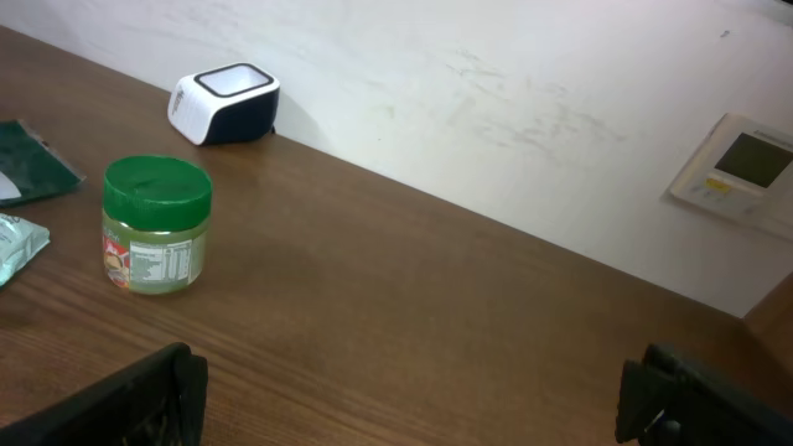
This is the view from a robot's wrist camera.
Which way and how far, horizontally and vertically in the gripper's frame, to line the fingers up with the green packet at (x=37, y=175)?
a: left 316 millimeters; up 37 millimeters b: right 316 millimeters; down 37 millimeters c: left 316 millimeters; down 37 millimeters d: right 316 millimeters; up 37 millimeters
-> c: left 316 millimeters; down 37 millimeters
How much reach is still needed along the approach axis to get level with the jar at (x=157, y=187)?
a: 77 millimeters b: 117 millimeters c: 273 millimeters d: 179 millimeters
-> d: 179 millimeters
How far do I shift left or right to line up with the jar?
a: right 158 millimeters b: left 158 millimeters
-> b: left 158 millimeters
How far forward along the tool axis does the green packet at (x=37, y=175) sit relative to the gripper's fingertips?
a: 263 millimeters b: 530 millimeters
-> a: 263 millimeters
